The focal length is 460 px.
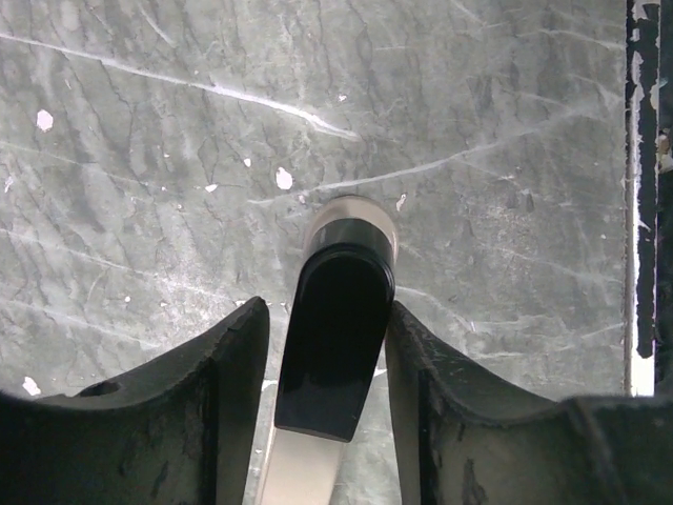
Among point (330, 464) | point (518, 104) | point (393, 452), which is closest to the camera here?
point (330, 464)

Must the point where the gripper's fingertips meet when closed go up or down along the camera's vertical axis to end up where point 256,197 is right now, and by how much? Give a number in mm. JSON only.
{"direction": "up", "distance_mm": 40}

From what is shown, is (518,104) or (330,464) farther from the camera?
(518,104)

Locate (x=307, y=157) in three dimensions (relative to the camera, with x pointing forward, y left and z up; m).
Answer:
(0.176, 0.011, 0.037)

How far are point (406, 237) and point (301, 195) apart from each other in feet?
0.147

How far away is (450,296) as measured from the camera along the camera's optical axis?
0.185m

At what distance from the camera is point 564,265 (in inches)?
7.14

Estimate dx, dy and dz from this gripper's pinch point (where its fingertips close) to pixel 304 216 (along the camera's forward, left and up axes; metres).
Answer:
(0.031, 0.009, 0.033)

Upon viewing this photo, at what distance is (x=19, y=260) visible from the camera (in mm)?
186

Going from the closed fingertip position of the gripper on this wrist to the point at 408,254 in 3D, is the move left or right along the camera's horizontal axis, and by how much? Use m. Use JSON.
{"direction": "right", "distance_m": 0.032}

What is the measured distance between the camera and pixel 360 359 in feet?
0.432

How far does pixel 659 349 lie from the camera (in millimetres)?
187

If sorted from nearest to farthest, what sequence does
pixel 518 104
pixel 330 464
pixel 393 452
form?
pixel 330 464 → pixel 518 104 → pixel 393 452

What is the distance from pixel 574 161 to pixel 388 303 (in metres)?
0.103

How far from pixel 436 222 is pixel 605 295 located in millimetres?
77

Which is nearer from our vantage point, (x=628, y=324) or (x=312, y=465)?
(x=312, y=465)

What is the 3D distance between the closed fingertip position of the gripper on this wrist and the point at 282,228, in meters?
0.046

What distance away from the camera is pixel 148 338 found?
0.190m

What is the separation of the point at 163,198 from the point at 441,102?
11.4 centimetres

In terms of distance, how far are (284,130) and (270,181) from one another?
0.020 meters

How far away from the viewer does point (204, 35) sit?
0.553 ft

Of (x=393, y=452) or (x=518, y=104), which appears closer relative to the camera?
(x=518, y=104)

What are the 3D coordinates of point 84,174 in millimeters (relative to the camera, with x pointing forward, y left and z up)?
(179, 99, 31)

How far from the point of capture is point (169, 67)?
171 millimetres

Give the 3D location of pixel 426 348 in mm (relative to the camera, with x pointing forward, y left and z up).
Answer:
(101, -20, -22)

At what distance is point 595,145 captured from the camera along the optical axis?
17.3 cm

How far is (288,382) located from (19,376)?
0.136m
